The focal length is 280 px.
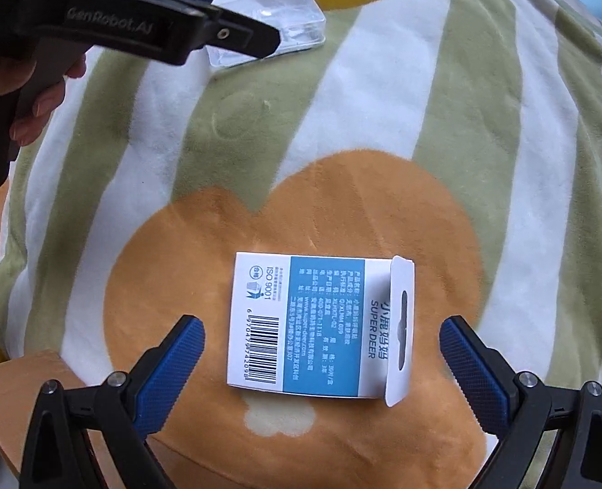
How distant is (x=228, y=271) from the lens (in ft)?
0.51

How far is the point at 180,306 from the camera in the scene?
0.15 metres

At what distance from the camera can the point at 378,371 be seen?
0.12 meters

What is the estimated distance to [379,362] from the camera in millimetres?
122
